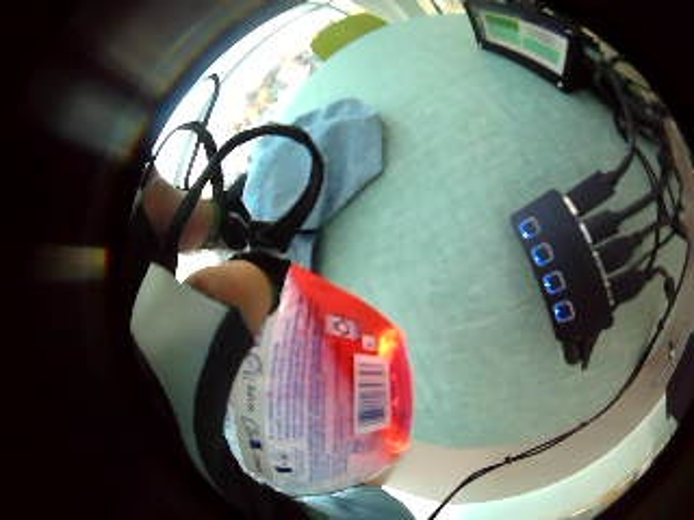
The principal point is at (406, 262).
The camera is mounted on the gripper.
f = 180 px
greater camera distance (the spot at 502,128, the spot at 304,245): The spot at 304,245.
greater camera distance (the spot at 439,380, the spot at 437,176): The spot at 439,380.
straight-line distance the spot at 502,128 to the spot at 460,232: 0.095 metres.
